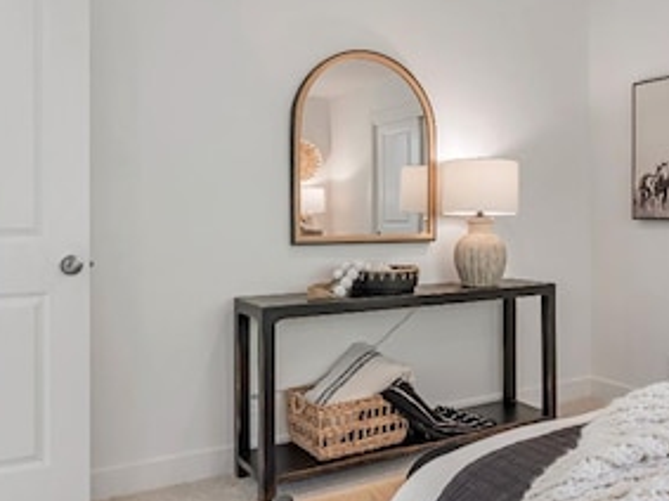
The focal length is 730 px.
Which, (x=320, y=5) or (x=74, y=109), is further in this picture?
(x=320, y=5)

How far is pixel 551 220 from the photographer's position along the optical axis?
3.75 meters

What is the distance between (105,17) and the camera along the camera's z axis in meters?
2.75

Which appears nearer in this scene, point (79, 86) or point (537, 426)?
point (537, 426)

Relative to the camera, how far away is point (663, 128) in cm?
339

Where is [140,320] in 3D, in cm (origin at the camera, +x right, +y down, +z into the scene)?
(-71, 26, 284)

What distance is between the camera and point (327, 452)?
277 centimetres

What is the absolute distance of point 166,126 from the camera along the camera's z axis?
9.37 ft

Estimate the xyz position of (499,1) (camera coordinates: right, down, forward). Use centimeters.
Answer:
(84, -125, 355)

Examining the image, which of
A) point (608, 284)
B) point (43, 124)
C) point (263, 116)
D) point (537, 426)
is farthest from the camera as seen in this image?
point (608, 284)

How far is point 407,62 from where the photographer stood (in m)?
3.33

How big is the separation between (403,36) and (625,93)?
4.06ft

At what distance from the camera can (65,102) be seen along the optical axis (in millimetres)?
2555

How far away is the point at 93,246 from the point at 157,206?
27 cm

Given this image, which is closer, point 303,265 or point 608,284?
point 303,265

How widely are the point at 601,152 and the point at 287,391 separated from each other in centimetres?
208

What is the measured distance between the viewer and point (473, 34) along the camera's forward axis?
3.49 m

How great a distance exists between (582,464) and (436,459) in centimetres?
31

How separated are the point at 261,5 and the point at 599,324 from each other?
7.81ft

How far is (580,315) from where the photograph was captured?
3.84m

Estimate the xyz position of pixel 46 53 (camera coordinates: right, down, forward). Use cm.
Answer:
(-94, -65, 252)

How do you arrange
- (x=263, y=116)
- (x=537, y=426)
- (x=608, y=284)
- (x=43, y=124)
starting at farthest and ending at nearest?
1. (x=608, y=284)
2. (x=263, y=116)
3. (x=43, y=124)
4. (x=537, y=426)

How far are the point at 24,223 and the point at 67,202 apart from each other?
0.48ft
